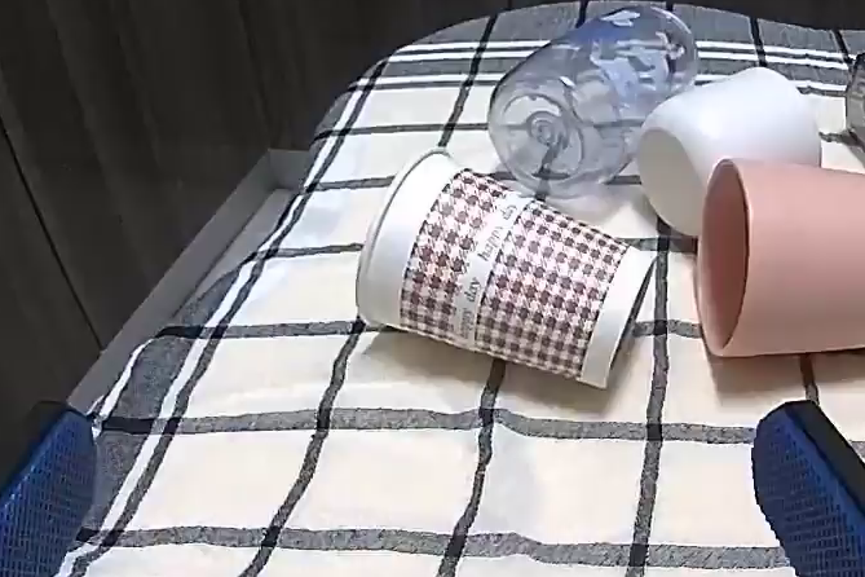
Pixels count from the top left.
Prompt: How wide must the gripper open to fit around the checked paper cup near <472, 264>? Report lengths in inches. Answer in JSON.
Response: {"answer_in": 2}

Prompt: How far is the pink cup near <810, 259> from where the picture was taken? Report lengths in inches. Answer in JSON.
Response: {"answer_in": 10}

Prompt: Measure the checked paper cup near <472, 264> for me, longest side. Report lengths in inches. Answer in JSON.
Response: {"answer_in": 4}

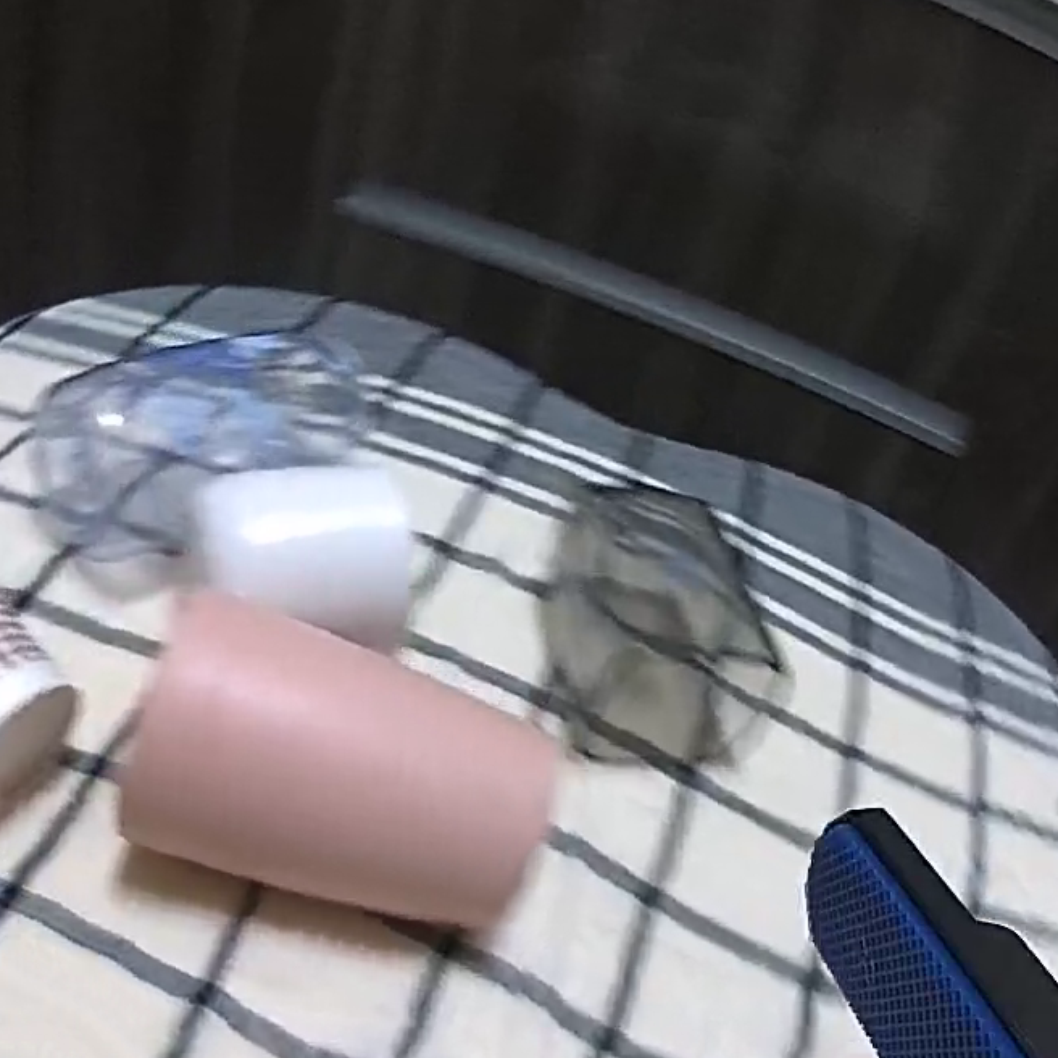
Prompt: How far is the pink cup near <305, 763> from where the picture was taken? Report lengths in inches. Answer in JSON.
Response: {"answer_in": 9}

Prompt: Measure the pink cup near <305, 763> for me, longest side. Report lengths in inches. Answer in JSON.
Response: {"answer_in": 4}

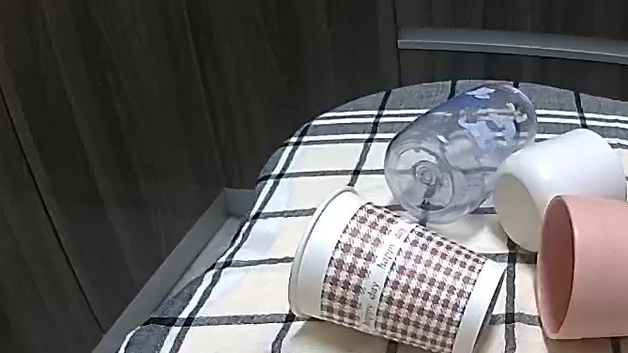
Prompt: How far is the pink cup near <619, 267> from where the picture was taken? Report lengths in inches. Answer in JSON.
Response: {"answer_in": 10}

